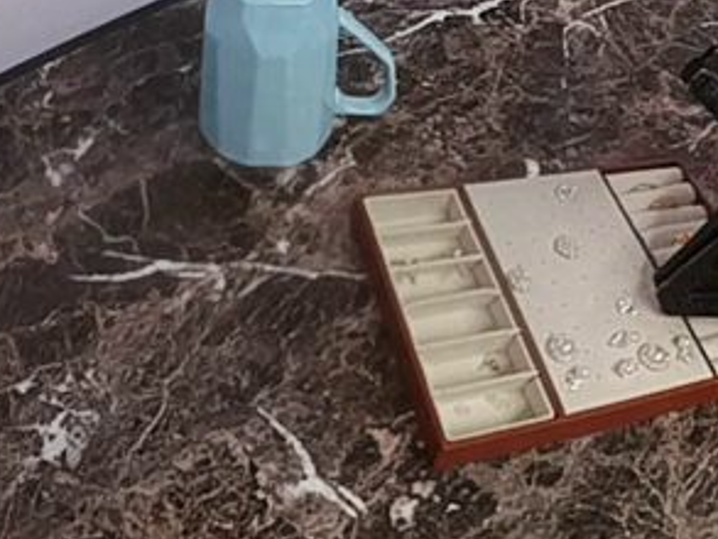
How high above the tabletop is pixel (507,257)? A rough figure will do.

2 centimetres

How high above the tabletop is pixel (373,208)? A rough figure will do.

2 centimetres

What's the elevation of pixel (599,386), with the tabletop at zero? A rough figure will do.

2 centimetres

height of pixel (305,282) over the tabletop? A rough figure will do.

0 centimetres

